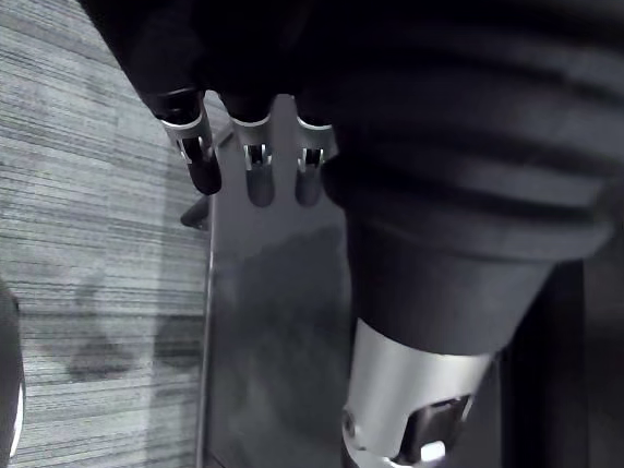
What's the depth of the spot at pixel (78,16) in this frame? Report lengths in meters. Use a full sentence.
The depth of the spot at pixel (78,16) is 0.589 m.
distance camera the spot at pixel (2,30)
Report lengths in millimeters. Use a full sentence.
Seen from the camera, the spot at pixel (2,30) lies at a depth of 527 mm.
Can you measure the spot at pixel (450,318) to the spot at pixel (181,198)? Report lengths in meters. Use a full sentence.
Going straight from the spot at pixel (450,318) to the spot at pixel (181,198) covers 0.652 m.
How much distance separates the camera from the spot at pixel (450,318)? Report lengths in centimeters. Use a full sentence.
The estimated depth of the spot at pixel (450,318) from the camera is 6.2 cm.
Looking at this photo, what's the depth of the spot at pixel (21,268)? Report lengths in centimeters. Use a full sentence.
The depth of the spot at pixel (21,268) is 50.0 cm.
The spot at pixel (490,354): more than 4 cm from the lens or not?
Yep.
